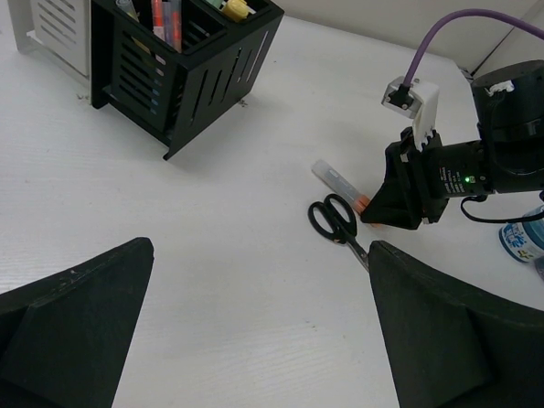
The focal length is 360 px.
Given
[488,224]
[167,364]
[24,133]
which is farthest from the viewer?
[488,224]

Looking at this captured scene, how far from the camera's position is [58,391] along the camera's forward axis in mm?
85

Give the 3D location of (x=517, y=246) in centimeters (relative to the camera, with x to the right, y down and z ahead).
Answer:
(37.2, 6.4, 53.6)

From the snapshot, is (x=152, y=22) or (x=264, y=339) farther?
(x=152, y=22)

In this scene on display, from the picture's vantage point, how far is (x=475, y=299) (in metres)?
0.084

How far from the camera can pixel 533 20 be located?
824mm

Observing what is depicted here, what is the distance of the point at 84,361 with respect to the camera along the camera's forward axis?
0.317 feet

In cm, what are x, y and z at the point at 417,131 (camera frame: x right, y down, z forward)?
(14.9, -7.4, 36.4)

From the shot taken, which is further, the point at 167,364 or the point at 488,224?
the point at 488,224

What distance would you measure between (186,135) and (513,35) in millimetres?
891

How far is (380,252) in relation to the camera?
0.134 metres

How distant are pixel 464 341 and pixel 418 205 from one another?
0.341 metres

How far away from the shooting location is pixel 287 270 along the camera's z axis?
1.264 ft

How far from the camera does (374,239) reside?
45.7 cm

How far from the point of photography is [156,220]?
36.0cm

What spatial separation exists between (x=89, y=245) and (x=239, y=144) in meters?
0.215

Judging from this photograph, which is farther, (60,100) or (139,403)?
(60,100)

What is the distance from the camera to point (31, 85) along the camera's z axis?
1.277 feet

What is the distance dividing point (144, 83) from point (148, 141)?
0.237 ft

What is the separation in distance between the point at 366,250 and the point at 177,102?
278 mm

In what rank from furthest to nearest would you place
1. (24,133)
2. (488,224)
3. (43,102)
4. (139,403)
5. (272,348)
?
(488,224) → (43,102) → (24,133) → (272,348) → (139,403)

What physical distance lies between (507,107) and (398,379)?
0.278 metres

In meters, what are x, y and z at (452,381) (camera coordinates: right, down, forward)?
(0.041, 0.041, 0.081)
